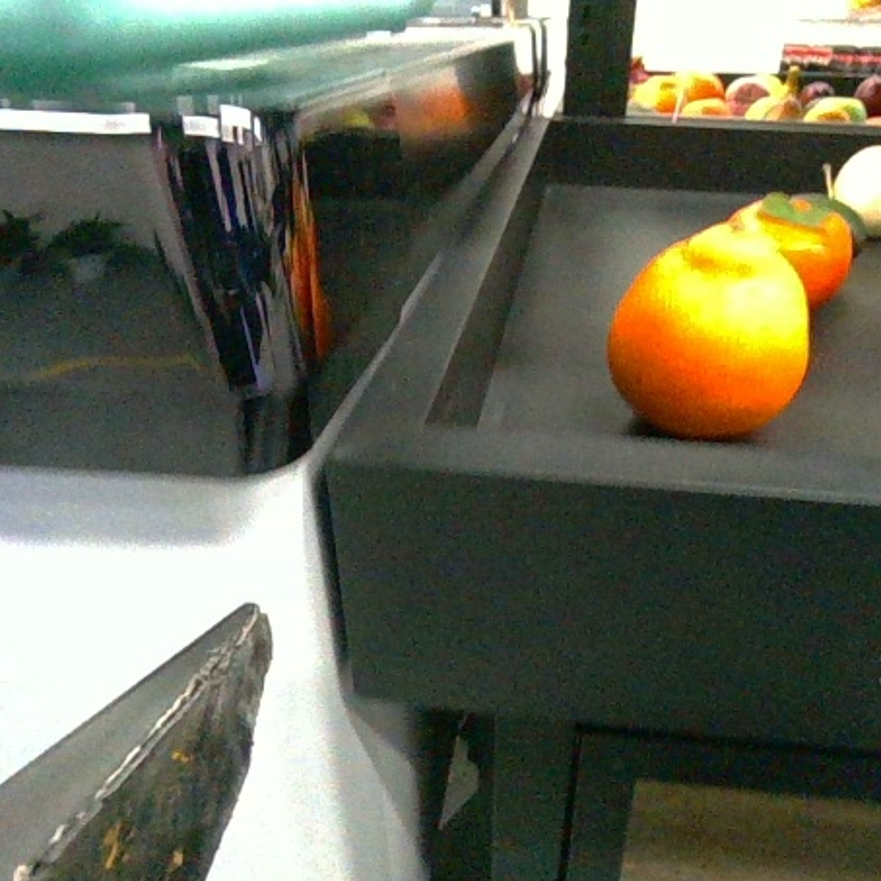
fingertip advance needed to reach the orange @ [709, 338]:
21.1 cm.
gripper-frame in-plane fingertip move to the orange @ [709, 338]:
Right 7.0 cm / down 3.6 cm.
